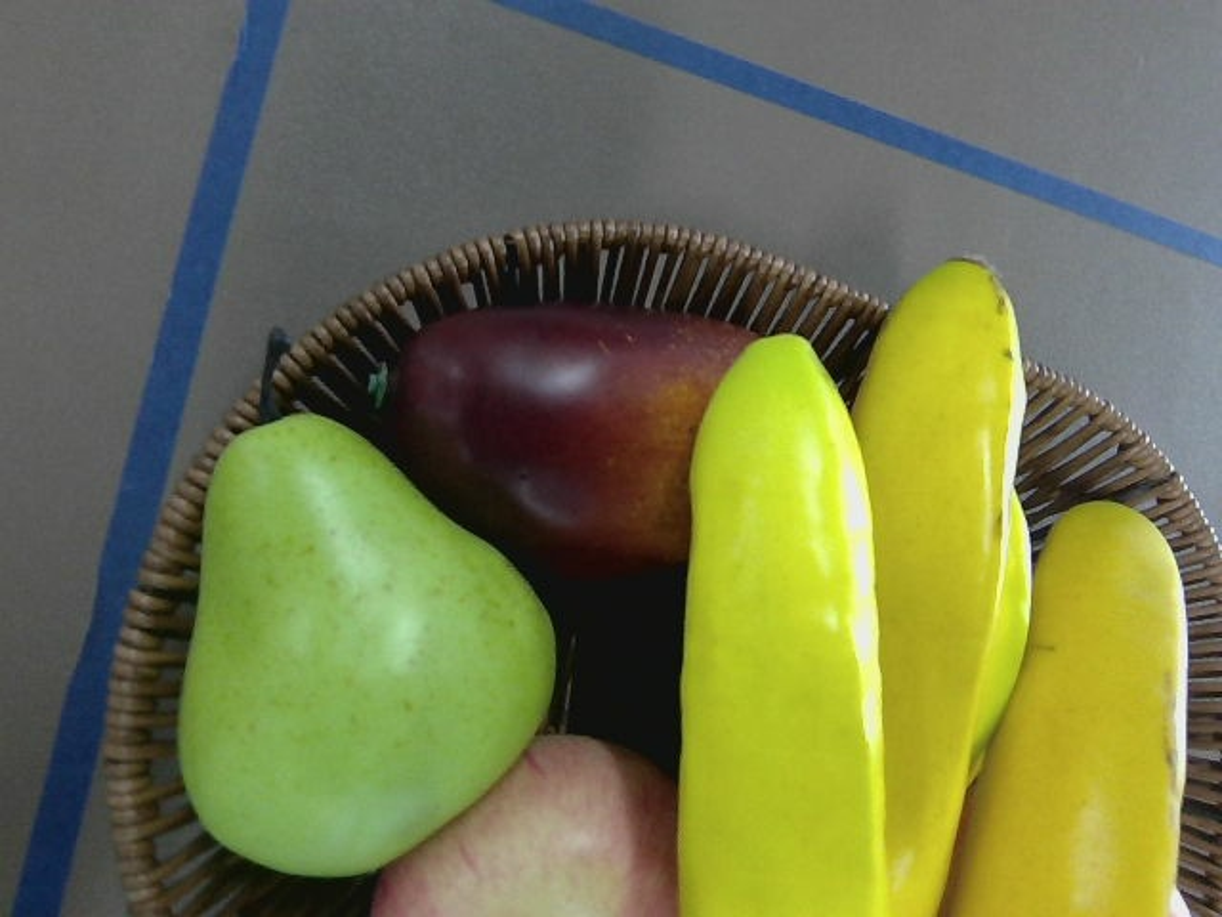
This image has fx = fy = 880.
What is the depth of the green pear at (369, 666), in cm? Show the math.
Actual size ≈ 7.7 cm
Edge pixels: (344, 874), (395, 466)
Size in pixels = √((395 - 344)² + (874 - 466)²) = 411 px
Depth = focal length × actual size / size in pixels = 880 × 7.7 / 411 = 16.5 cm
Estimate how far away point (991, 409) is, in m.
0.183
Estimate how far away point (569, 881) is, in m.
0.164
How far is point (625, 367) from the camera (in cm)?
18.5
